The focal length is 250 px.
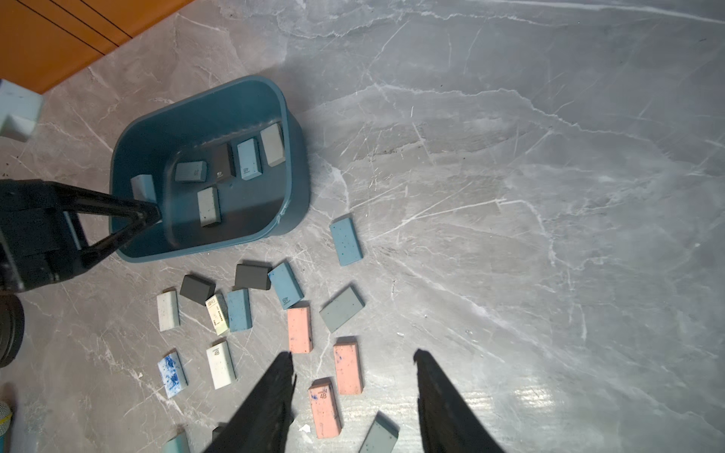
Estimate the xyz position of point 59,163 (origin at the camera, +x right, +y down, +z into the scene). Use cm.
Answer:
(-52.8, -9.6, 45.3)

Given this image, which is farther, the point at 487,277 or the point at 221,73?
the point at 221,73

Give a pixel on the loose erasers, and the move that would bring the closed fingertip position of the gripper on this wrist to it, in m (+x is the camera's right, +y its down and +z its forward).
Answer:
[300,329], offset (-0.060, 0.059, 0.183)

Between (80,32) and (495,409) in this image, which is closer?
(495,409)

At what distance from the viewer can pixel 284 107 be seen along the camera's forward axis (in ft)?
0.817

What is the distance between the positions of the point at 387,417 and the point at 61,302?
530mm

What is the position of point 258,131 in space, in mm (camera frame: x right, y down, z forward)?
(-125, -109, 332)

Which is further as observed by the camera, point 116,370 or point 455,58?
point 116,370

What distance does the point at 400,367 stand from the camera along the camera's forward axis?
9.99 inches

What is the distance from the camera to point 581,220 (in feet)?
0.742

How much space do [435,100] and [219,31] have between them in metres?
0.340

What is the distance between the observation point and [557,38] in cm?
24.9

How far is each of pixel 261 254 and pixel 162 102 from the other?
0.291m

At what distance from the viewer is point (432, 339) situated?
249mm

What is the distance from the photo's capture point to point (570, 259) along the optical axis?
0.737 ft

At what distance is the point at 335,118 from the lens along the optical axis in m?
0.307

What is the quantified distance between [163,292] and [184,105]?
0.233m

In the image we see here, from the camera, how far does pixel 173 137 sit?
340 mm
